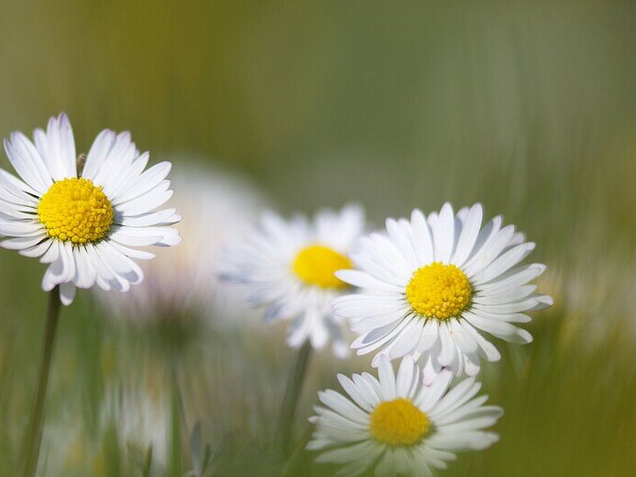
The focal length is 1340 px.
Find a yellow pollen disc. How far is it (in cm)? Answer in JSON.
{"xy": [76, 211], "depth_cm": 14.6}
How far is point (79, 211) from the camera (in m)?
0.146
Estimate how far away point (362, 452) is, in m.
0.143
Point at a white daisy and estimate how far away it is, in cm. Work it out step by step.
Location: (440, 290)
Edges: (333, 305), (544, 268)
Size in pixels = sqrt((544 - 333)^2 + (305 - 268)^2) = 214 px
Physical size: about 2.3 cm
Depth = focal length * physical size / size in pixels = 1340 * 2.3 / 214 = 14.4 cm
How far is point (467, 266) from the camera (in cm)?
14.9
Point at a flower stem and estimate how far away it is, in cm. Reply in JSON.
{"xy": [36, 415], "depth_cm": 14.1}
